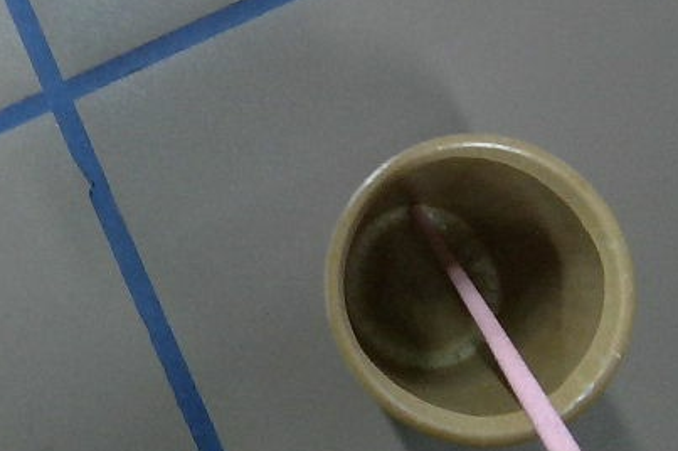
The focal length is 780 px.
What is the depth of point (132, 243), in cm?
33.2
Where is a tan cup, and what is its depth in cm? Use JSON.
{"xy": [441, 371], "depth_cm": 29.5}
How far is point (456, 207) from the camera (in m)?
0.293
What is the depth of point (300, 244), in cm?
33.3
